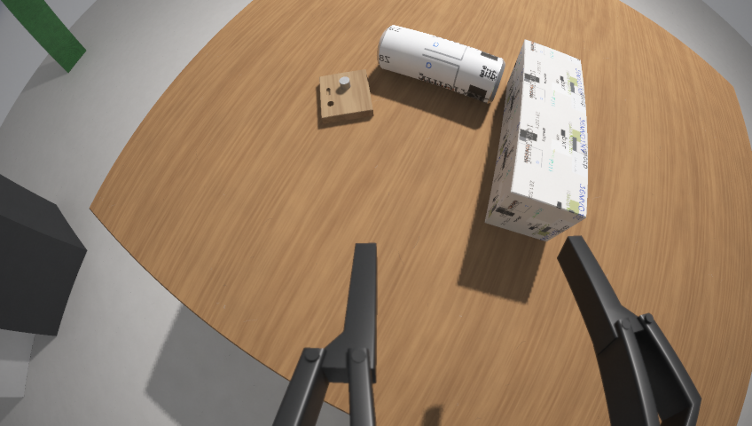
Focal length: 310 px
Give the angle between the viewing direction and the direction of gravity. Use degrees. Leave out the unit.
20

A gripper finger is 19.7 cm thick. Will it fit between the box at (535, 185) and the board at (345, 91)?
no

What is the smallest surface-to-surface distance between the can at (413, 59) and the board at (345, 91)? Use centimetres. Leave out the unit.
1.6

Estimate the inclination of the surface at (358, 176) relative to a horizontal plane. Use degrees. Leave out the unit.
0

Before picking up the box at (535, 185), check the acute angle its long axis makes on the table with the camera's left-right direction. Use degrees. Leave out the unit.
72

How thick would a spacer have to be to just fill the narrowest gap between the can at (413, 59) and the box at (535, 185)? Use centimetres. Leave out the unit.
1.2

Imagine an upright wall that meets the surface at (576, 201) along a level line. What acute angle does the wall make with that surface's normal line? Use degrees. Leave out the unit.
0

